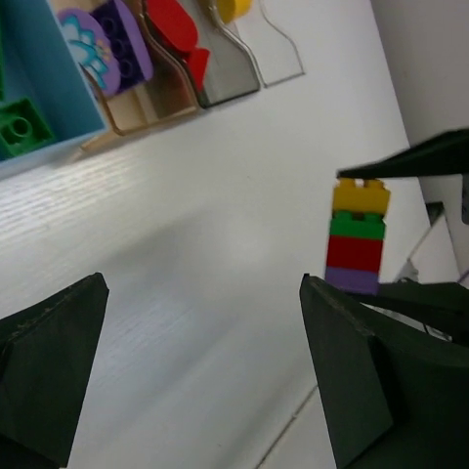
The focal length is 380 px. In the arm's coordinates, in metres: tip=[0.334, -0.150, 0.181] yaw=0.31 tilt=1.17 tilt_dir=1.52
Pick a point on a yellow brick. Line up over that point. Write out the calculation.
Yellow brick: pixel (367, 197)
Spot straight below the gripper: (60, 292)
Gap right in the picture: about 0.110 m
Gap up in the picture: about 0.050 m
Picture right, in the arm's axes = (cos(yaw), sin(yaw)) = (cos(0.31), sin(0.31)) = (0.952, 0.305)
Picture up, in the arm's axes = (-sin(yaw), cos(yaw)) = (-0.305, 0.952)
Move = gap right * picture right + gap up * picture up = 0.110 * (0.952, 0.305) + 0.050 * (-0.305, 0.952) = (0.089, 0.081) m
Goal = tip + move = (0.334, -0.150) + (0.089, 0.081) = (0.423, -0.069) m
Distance to move = sqrt(0.089^2 + 0.081^2) = 0.120 m
Lined up before moving (within 0.02 m)? 0.120 >= 0.02, so no
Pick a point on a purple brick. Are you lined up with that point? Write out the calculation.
Purple brick: pixel (350, 280)
Spot straight below the gripper: (60, 292)
Gap right in the picture: about 0.115 m
Gap up in the picture: about 0.003 m
Picture right, in the arm's axes = (cos(yaw), sin(yaw)) = (cos(0.31), sin(0.31)) = (0.952, 0.305)
Picture up, in the arm's axes = (-sin(yaw), cos(yaw)) = (-0.305, 0.952)
Move = gap right * picture right + gap up * picture up = 0.115 * (0.952, 0.305) + 0.003 * (-0.305, 0.952) = (0.109, 0.038) m
Goal = tip + move = (0.334, -0.150) + (0.109, 0.038) = (0.443, -0.112) m
Distance to move = sqrt(0.109^2 + 0.038^2) = 0.115 m
Lined up (within 0.02 m)? 0.115 >= 0.02, so no
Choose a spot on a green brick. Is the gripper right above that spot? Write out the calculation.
Green brick: pixel (367, 229)
Spot straight below the gripper: (60, 292)
Gap right in the picture: about 0.113 m
Gap up in the picture: about 0.032 m
Picture right, in the arm's axes = (cos(yaw), sin(yaw)) = (cos(0.31), sin(0.31)) = (0.952, 0.305)
Picture up, in the arm's axes = (-sin(yaw), cos(yaw)) = (-0.305, 0.952)
Move = gap right * picture right + gap up * picture up = 0.113 * (0.952, 0.305) + 0.032 * (-0.305, 0.952) = (0.098, 0.065) m
Goal = tip + move = (0.334, -0.150) + (0.098, 0.065) = (0.432, -0.085) m
Distance to move = sqrt(0.098^2 + 0.065^2) = 0.118 m
Lined up (within 0.02 m)? 0.118 >= 0.02, so no
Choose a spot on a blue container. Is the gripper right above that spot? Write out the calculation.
Blue container: pixel (42, 72)
Spot straight below the gripper: (60, 292)
Gap right in the picture: about -0.032 m
Gap up in the picture: about 0.145 m
Picture right, in the arm's axes = (cos(yaw), sin(yaw)) = (cos(0.31), sin(0.31)) = (0.952, 0.305)
Picture up, in the arm's axes = (-sin(yaw), cos(yaw)) = (-0.305, 0.952)
Move = gap right * picture right + gap up * picture up = -0.032 * (0.952, 0.305) + 0.145 * (-0.305, 0.952) = (-0.075, 0.128) m
Goal = tip + move = (0.334, -0.150) + (-0.075, 0.128) = (0.259, -0.022) m
Distance to move = sqrt((-0.075)^2 + 0.128^2) = 0.148 m
Lined up (within 0.02 m)? 0.148 >= 0.02, so no
